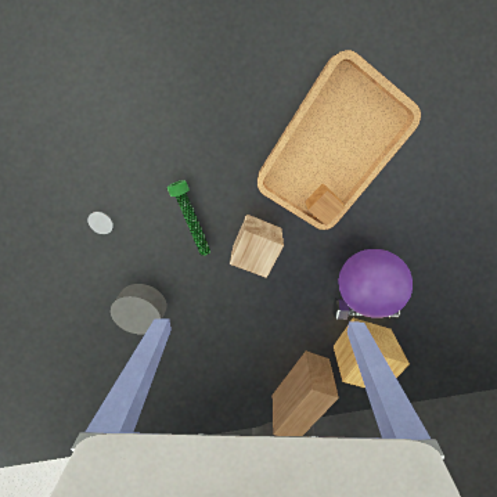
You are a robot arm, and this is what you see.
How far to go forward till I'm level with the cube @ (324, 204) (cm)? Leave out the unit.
9.2
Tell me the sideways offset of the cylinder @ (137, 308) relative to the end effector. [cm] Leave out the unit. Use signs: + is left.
11.5
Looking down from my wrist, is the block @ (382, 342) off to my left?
No
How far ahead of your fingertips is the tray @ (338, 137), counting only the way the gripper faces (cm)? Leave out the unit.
11.2
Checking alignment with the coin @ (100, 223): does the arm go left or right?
left
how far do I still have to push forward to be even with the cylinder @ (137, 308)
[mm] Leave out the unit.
96
